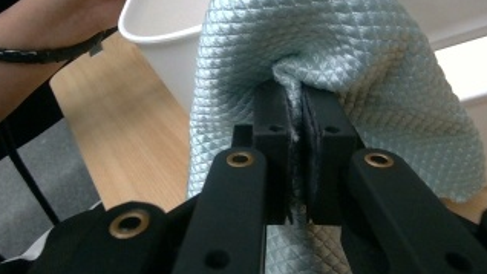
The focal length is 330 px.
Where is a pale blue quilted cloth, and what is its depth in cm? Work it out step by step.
Position in the image: (316, 25)
Edge pixels: (200, 56), (436, 60)
Span in the image = √((436 − 200)² + (60 − 56)²) = 236 px
True span ≈ 6.7 cm
Distance from the camera = focal length × true span ÷ span in the image = 330 × 6.7 ÷ 236 = 9.4 cm
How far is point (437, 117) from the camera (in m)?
0.108
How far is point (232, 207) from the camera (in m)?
0.058
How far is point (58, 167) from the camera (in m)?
1.369
